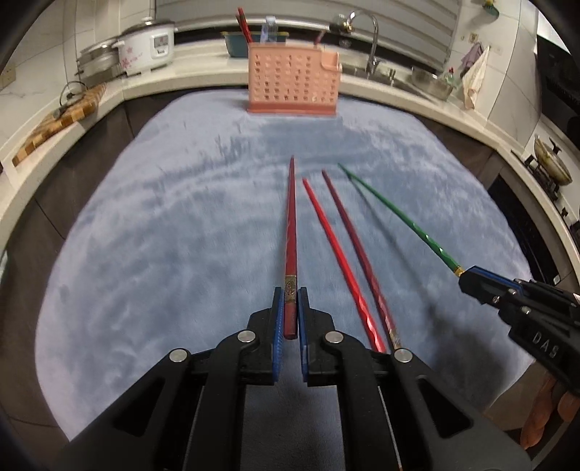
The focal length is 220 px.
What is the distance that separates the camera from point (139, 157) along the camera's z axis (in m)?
0.275

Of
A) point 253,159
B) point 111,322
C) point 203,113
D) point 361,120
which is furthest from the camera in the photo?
point 361,120

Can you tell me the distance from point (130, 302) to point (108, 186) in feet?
0.651

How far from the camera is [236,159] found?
0.273 meters

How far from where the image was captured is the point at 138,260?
166 mm

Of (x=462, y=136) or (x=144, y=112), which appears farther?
(x=462, y=136)

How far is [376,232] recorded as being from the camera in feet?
0.723

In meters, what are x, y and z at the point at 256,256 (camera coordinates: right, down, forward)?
(-0.028, 0.018, 0.187)

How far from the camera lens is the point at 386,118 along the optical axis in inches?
18.03

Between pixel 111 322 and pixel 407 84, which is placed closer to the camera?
pixel 111 322

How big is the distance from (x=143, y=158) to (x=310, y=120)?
0.302 meters

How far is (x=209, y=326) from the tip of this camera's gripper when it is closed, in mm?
68

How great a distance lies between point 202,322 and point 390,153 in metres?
0.356

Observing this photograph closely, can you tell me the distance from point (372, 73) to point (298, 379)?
1219mm

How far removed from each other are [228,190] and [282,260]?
10.3cm

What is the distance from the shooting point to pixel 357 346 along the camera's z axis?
7.0 centimetres

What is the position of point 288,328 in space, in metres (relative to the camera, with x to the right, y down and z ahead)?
(-0.001, 0.048, 0.109)

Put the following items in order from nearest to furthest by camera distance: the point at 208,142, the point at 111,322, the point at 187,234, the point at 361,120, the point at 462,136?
the point at 111,322 < the point at 187,234 < the point at 208,142 < the point at 361,120 < the point at 462,136

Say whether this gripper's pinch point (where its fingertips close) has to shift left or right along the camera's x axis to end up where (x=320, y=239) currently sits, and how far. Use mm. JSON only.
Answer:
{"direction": "right", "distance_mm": 29}

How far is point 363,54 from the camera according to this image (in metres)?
0.868

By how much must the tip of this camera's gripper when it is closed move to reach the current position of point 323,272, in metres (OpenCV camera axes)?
(0.028, -0.003, 0.055)

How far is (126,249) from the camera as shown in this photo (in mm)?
170

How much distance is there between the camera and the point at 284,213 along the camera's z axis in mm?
221

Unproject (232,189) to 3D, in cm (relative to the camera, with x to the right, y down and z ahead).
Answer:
(-6.3, -5.0, 23.4)

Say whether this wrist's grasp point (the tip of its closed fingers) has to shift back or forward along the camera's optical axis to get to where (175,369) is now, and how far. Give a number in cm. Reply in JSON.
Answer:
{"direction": "back", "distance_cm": 7.5}

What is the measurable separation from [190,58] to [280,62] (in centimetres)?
73.9

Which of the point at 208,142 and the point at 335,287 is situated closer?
the point at 335,287
